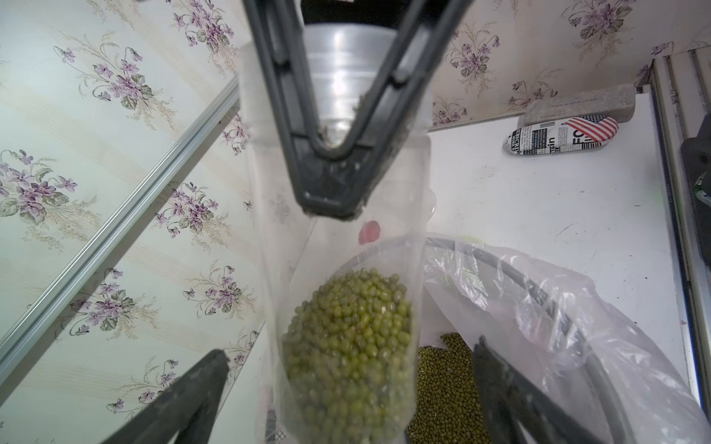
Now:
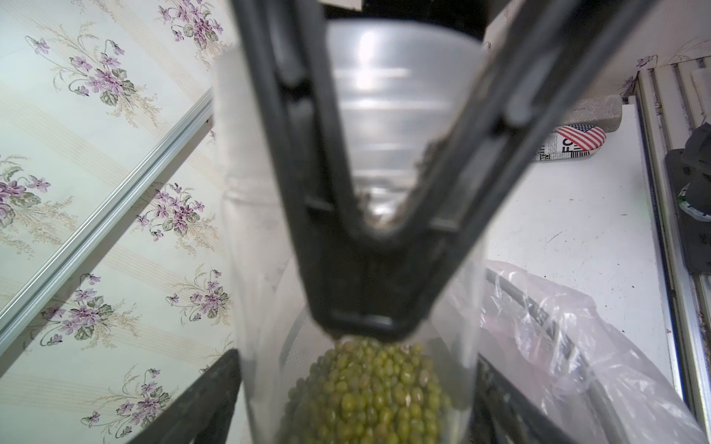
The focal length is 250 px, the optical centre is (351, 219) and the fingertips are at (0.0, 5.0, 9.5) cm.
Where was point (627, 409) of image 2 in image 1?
[622, 380]
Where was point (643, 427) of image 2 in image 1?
[637, 397]
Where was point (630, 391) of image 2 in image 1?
[625, 364]
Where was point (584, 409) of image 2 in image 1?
[582, 383]
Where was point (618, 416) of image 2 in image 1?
[614, 386]
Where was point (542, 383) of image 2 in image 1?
[543, 362]
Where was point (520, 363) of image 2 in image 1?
[522, 345]
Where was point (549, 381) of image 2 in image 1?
[549, 359]
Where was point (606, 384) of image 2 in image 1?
[602, 358]
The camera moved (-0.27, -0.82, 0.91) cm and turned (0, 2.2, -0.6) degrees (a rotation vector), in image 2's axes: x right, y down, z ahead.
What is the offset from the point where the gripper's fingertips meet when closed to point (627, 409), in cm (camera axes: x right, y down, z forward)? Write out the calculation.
Match in image 1: (622, 380)
Lens distortion: small
Corrected for the turn = (622, 380) rotated by (0, -2.2, 0.6) degrees = (600, 376)
Shift in y = 376 - 409 = -33 px
Pixels from centre = 376 - 219 = 157 px
Depth = (focal length * move down - pixels from centre * move ahead) / shift = (250 * (-0.82) - 157 * 0.91) / (-33) = (-205 - 142.87) / (-33) = -347.87 / (-33) = 10.5 cm
Right of the camera ≈ 11.6 cm
Down from the camera ≈ 7.5 cm
Offset = (right, down, depth) - fingertips = (11.6, 7.5, 10.5) - (0.0, 5.0, 9.5) = (11.6, 2.5, 1.0) cm
Between the fingers? no
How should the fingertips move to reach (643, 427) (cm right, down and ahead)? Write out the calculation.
Match in image 1: (637, 397)
Lens distortion: small
Corrected for the turn = (637, 397) rotated by (0, -2.2, 0.6) degrees = (614, 392)
Shift in y = 392 - 427 = -35 px
Pixels from centre = 392 - 219 = 173 px
Depth = (focal length * move down - pixels from centre * move ahead) / shift = (250 * (-0.82) - 173 * 0.91) / (-35) = (-205 - 157.43) / (-35) = -362.43 / (-35) = 10.4 cm
Right of the camera ≈ 12.2 cm
Down from the camera ≈ 8.2 cm
Offset = (right, down, depth) - fingertips = (12.2, 8.2, 10.4) - (0.0, 5.0, 9.5) = (12.2, 3.2, 0.9) cm
Between the fingers? no
